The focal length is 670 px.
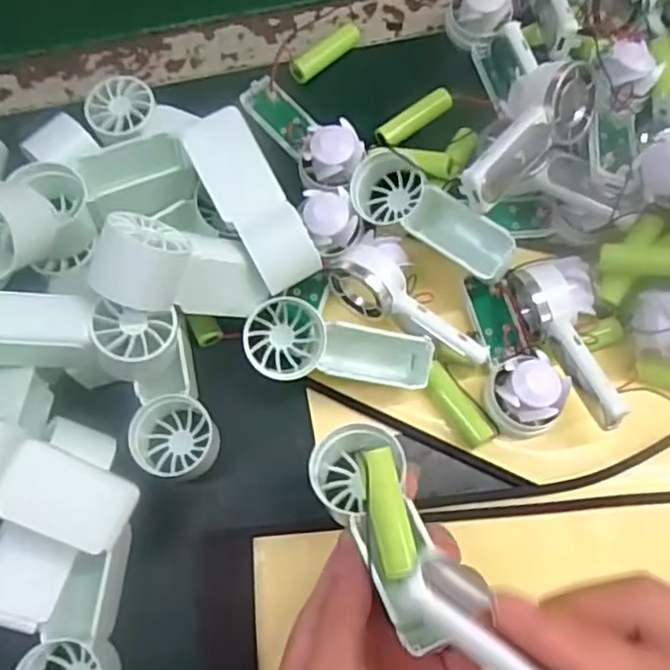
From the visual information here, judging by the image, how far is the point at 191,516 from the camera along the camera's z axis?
1.175 ft

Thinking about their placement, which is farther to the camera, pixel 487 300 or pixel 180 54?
pixel 180 54

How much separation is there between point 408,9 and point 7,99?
264 millimetres

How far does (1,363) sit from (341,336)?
172 millimetres

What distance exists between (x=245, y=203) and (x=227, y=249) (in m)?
0.026

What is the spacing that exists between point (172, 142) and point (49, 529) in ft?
0.651

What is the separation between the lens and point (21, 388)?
320mm

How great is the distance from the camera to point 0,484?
275 millimetres

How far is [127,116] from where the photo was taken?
14.96 inches

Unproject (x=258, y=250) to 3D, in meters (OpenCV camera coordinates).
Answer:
(-0.038, -0.042, 0.335)

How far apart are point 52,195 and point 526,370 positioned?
26.6 centimetres

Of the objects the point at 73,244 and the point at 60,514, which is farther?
the point at 73,244

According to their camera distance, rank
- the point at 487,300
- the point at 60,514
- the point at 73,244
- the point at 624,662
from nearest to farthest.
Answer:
the point at 624,662
the point at 60,514
the point at 73,244
the point at 487,300

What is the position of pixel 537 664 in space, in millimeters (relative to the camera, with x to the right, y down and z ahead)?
(60, 98, 198)

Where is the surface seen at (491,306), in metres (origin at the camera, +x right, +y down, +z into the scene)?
(0.086, -0.016, 0.367)

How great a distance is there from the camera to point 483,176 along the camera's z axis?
1.049 ft

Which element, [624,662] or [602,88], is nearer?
[624,662]

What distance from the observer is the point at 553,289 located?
33.8 cm

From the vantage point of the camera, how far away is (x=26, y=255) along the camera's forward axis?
1.001ft

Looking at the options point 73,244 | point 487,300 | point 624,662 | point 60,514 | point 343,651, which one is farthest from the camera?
point 487,300

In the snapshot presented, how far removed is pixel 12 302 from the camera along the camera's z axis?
1.003ft

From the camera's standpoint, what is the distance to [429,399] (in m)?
0.353

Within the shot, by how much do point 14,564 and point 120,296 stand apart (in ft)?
0.419
